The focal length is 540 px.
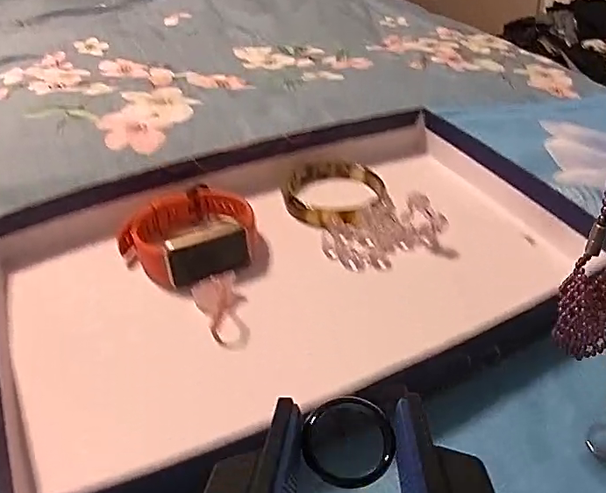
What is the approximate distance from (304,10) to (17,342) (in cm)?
104.2

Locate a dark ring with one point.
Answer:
(349, 442)

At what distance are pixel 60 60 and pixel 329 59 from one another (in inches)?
16.83

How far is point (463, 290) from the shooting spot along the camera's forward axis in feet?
0.852

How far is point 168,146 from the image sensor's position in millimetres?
516

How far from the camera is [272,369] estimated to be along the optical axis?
0.221 meters

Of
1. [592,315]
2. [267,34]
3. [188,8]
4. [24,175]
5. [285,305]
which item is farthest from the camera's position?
[188,8]

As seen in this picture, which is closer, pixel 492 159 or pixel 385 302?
pixel 385 302

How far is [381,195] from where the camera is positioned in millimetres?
313

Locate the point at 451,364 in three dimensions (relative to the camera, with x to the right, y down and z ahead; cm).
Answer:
(5.7, 4.5, 19.8)

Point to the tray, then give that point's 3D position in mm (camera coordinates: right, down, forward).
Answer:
(128, 481), at (-54, 70, 148)

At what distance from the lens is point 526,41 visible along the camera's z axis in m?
1.611

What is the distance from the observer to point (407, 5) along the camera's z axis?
116.6 centimetres

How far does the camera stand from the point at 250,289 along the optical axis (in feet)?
0.860

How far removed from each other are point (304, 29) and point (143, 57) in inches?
13.06

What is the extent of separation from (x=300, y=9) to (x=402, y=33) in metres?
0.256

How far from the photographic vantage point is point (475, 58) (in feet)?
2.801

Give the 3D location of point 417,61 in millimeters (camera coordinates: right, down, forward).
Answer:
(178, -298, 819)

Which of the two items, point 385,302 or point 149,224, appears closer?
point 385,302
